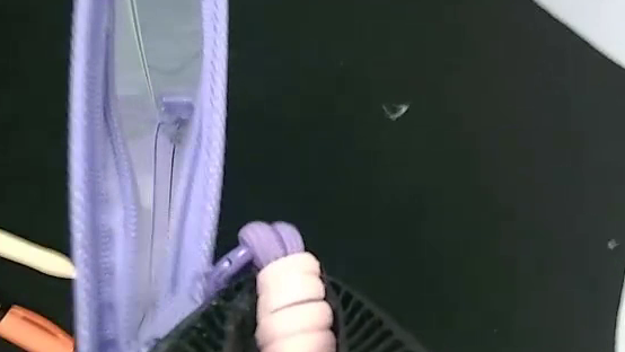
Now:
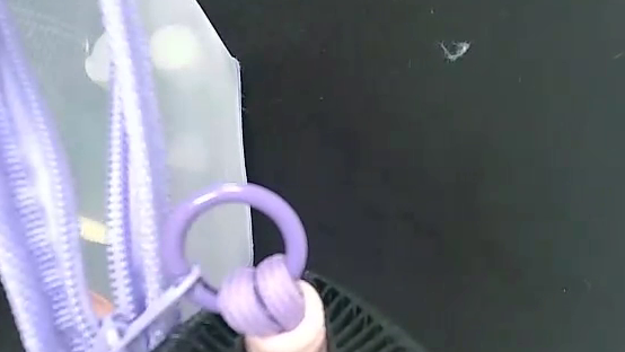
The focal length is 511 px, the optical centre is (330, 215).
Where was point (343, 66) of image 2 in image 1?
[296, 120]
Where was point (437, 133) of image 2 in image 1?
[380, 184]
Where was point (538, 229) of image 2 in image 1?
[471, 273]
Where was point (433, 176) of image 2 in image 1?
[377, 222]
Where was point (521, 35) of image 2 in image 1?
[453, 100]
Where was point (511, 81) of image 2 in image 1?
[445, 140]
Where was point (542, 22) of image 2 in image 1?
[470, 89]
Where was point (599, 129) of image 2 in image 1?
[522, 184]
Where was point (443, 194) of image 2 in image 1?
[386, 239]
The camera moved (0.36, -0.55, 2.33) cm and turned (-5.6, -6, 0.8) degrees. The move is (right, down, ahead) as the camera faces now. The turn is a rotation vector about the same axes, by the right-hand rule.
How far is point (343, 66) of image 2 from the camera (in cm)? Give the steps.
In image 1: (296, 120)
Lens distortion: small
Without the rotation = (296, 120) rotated by (5.6, 6, -0.8) degrees = (348, 67)
Shift in x = 348 − 343 = 5 px, too small to triangulate
Depth by eye ≈ 32.3 cm
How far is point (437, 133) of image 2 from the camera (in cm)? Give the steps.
In image 1: (380, 184)
Lens distortion: small
Without the rotation = (380, 184) rotated by (5.6, 6, -0.8) degrees = (435, 131)
Shift in x = 435 − 437 = -2 px, too small to triangulate
Depth by eye ≈ 34.1 cm
